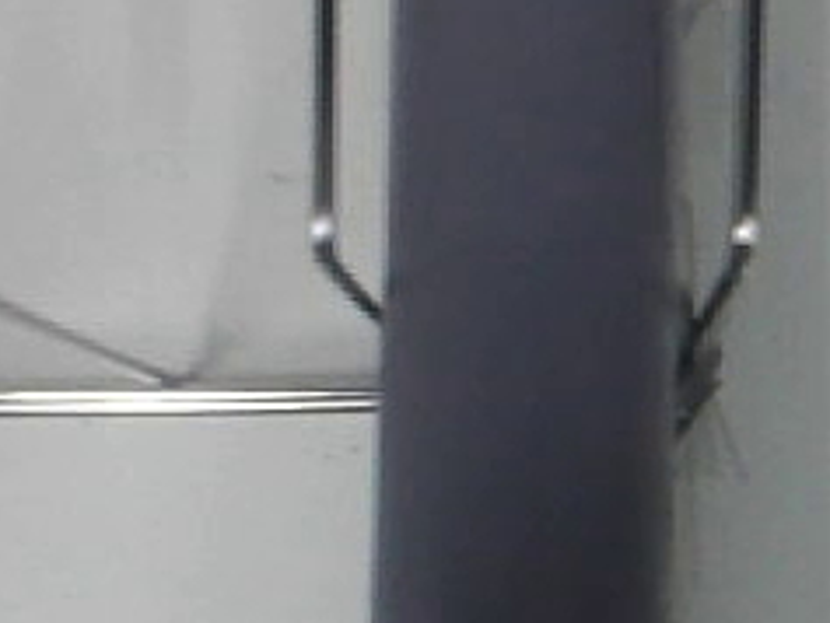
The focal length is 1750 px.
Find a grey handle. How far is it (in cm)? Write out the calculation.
Pixel: (523, 470)
Edge pixels: (381, 428), (672, 434)
Size in pixels = sqrt((672 - 381)^2 + (434 - 428)^2) = 291 px
Physical size ≈ 2.7 cm
Depth = focal length * physical size / size in pixels = 1750 * 2.7 / 291 = 16.2 cm
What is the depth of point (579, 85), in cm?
15.9
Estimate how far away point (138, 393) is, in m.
0.259
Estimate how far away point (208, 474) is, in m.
0.258
